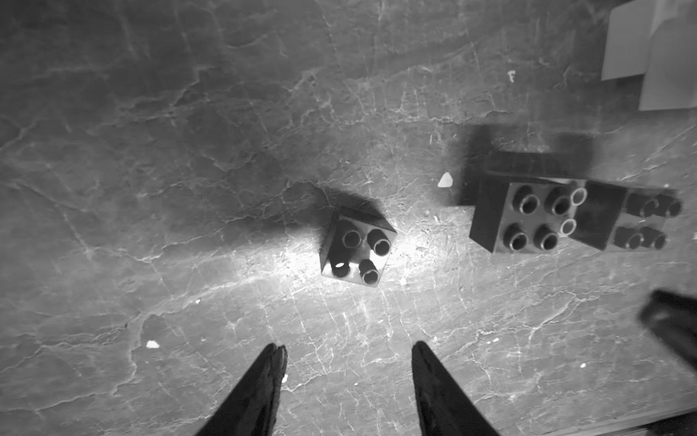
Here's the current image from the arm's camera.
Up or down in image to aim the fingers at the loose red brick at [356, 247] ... up
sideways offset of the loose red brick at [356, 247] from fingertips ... right by 0.005 meters
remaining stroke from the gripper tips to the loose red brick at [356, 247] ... 0.039 meters
